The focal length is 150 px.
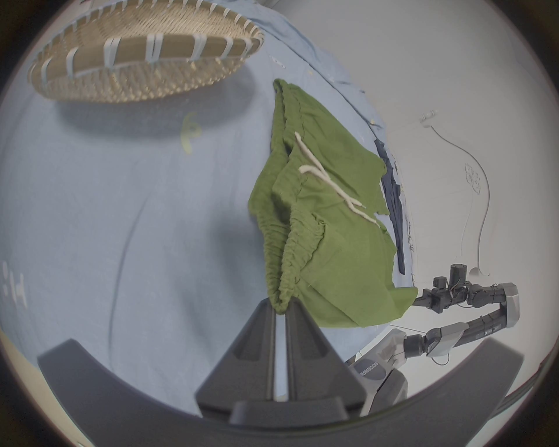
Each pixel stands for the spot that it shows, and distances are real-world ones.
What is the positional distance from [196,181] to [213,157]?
0.033 meters

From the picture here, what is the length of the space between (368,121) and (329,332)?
0.984m

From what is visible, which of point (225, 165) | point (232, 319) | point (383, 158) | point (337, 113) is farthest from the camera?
point (383, 158)

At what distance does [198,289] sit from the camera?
0.343 ft

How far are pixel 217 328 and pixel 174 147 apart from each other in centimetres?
16.4

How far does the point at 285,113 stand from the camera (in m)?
0.191

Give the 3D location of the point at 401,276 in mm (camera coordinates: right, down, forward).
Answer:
(542, 236, 526)

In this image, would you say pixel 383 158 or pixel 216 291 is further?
pixel 383 158

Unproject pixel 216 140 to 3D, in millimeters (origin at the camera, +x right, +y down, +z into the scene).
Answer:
(-65, -86, 137)

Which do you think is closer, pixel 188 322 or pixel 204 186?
pixel 188 322

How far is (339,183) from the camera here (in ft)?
0.792

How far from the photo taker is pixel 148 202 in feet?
0.303

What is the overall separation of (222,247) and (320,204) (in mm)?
129

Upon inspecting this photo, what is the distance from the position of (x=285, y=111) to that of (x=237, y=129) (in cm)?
8.9

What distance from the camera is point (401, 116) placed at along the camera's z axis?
1.004 m

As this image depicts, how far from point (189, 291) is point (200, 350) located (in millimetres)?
53

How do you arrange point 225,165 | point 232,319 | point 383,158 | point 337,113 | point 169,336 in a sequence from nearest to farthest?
point 169,336
point 232,319
point 225,165
point 337,113
point 383,158

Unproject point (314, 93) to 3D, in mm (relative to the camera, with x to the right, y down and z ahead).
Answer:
(96, -354, 325)

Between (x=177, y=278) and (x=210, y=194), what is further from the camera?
(x=210, y=194)

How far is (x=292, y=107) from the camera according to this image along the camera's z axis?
0.663ft

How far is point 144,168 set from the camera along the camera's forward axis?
0.092 metres

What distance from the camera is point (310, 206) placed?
17.8 cm

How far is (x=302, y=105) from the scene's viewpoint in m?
0.210
